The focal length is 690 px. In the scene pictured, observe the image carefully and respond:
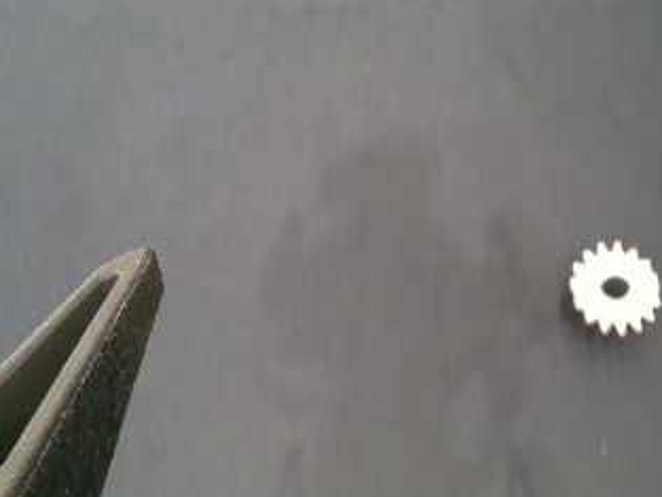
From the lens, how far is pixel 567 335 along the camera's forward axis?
1.106 feet

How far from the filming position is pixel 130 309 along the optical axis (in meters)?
0.109

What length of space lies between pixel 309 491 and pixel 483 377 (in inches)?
4.01

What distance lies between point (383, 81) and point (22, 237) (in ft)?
0.716

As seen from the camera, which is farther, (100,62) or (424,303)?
(100,62)

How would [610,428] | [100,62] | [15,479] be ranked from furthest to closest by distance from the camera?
1. [100,62]
2. [610,428]
3. [15,479]

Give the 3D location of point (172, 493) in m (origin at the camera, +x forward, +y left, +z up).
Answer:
(0.334, 0.077, -0.121)

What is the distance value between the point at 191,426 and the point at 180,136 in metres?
0.162

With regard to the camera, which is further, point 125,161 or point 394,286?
point 125,161

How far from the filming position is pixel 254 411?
343mm

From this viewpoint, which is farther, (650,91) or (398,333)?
(650,91)

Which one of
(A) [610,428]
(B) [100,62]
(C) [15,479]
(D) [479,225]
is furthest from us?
(B) [100,62]

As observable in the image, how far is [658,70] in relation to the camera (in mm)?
379

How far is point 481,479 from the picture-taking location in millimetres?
320

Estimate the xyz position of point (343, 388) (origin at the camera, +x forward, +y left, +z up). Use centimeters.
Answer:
(34.2, -0.7, -7.0)

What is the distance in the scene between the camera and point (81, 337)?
9.8cm

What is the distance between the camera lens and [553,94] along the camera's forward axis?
38.1 cm

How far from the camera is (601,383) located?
12.89 inches

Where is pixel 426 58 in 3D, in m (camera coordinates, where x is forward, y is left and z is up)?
(0.397, -0.055, 0.108)

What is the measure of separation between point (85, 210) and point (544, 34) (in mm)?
276

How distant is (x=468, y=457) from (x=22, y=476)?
27.9 cm

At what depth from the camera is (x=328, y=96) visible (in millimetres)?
396

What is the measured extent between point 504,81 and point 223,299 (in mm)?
197
